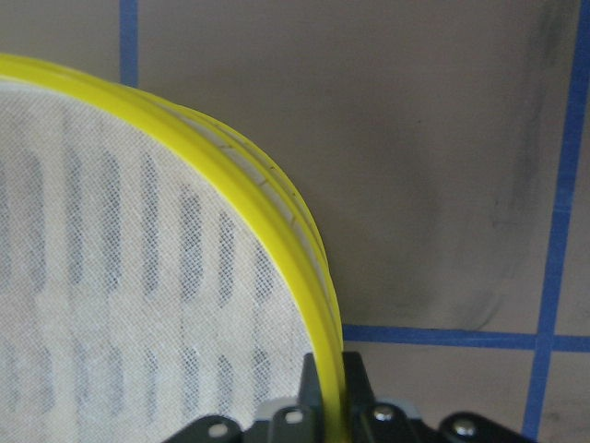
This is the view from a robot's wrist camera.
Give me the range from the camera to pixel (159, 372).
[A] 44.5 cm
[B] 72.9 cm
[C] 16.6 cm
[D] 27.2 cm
C
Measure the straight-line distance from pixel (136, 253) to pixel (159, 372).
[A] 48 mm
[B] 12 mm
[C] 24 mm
A
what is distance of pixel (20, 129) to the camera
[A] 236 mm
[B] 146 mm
B
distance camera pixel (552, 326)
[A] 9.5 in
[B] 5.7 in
A
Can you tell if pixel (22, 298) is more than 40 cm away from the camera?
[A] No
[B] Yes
A
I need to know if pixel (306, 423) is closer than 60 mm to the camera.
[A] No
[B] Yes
A
